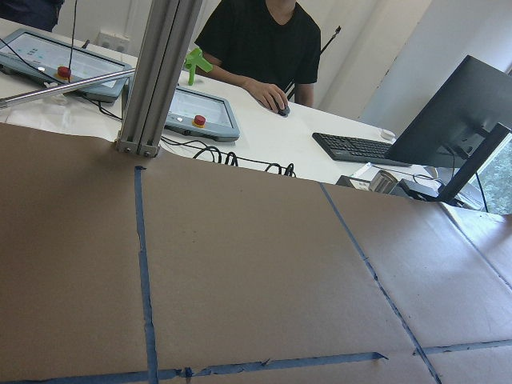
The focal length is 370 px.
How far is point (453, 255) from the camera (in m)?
0.823
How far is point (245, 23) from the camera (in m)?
1.406
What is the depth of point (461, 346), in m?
0.598
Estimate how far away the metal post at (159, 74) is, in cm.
51.1
